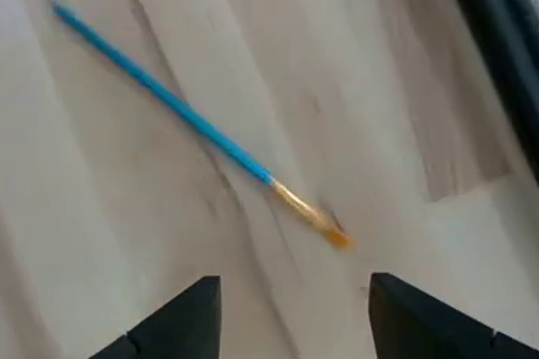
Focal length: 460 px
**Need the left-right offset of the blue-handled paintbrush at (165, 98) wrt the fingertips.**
6 cm left or so.

